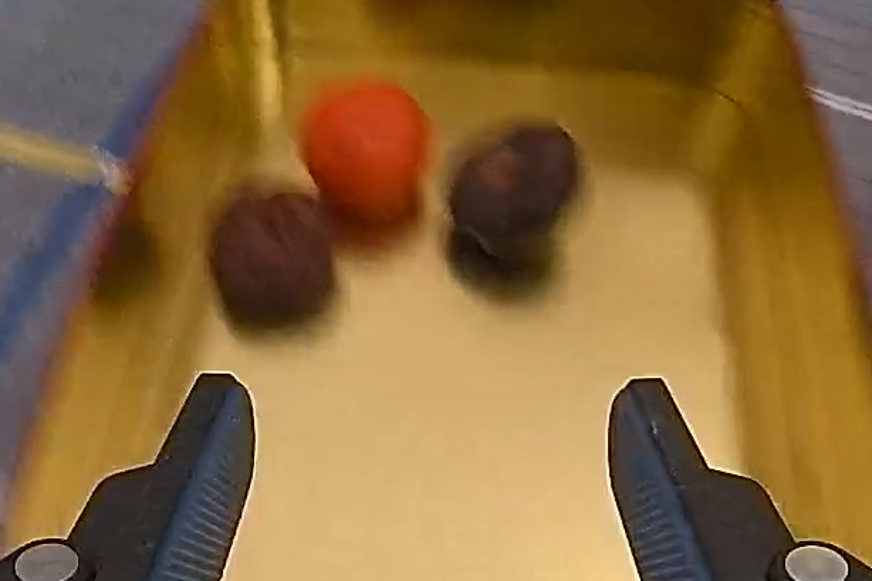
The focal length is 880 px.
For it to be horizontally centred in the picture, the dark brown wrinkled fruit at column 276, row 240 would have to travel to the right.
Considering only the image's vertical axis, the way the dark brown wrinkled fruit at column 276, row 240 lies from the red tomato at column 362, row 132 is down.
